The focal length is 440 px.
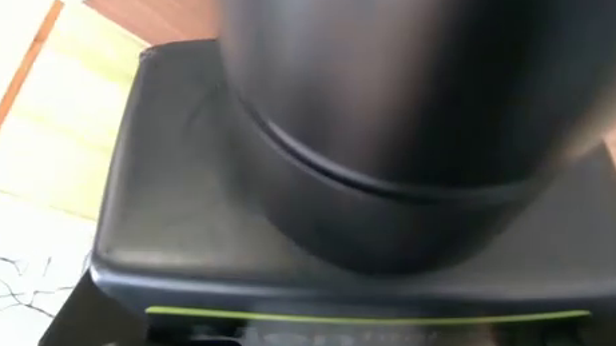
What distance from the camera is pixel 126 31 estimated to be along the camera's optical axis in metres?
0.72

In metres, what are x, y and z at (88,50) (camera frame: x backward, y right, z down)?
(-0.686, -0.359, -0.201)

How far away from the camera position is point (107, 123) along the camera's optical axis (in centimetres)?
72.7

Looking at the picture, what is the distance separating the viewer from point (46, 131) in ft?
2.18

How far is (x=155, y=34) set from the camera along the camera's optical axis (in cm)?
74.5

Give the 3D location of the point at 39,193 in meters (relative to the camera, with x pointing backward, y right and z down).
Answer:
(-0.674, -0.429, 0.032)

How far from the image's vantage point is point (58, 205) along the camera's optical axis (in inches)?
27.40

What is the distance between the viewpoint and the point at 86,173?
71.8 centimetres

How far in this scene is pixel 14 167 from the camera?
64.4cm

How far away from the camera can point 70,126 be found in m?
0.69

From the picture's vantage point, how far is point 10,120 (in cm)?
62.9
